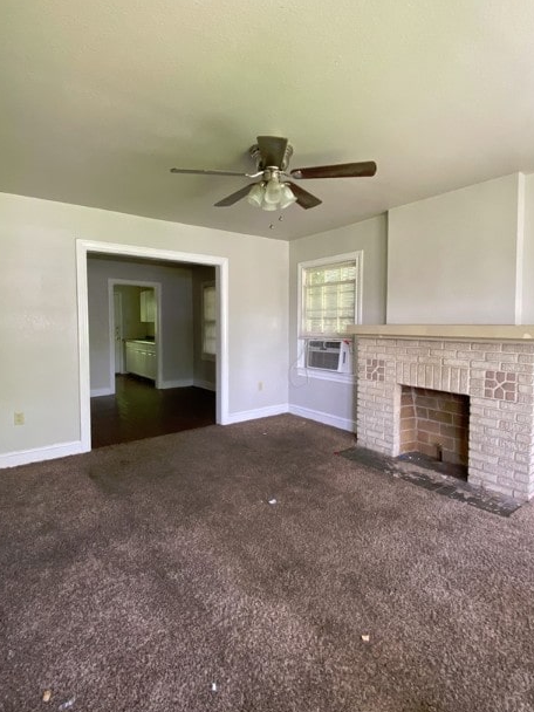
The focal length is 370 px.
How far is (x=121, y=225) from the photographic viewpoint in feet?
12.5

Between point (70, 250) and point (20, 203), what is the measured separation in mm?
555

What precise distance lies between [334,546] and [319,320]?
10.3ft

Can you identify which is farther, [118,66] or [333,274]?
[333,274]

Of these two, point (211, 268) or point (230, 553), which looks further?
point (211, 268)

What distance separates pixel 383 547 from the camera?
221 cm

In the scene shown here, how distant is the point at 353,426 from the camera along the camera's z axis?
14.6ft

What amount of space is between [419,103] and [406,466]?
2769 millimetres

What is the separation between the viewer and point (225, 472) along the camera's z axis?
10.6 ft

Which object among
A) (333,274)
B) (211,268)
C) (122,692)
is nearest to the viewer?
(122,692)

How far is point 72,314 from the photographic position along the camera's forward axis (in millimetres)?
3552

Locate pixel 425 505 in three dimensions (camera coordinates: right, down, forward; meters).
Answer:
(1.11, 1.04, 2.72)

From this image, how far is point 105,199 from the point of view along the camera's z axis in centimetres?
335

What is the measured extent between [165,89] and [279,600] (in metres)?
2.50

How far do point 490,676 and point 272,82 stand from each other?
2.62 metres

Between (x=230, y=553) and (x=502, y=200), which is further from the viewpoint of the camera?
(x=502, y=200)

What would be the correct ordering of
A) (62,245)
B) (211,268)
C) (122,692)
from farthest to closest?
(211,268), (62,245), (122,692)

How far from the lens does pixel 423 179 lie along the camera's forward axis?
3.03m

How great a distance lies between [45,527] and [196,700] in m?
1.58

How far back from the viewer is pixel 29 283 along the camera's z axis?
3.32 metres

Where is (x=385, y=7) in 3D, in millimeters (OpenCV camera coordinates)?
(440, -1303, 1368)

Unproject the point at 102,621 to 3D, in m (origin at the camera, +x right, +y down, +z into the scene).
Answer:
(-0.72, 1.14, 1.62)

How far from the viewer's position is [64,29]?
1.40 metres
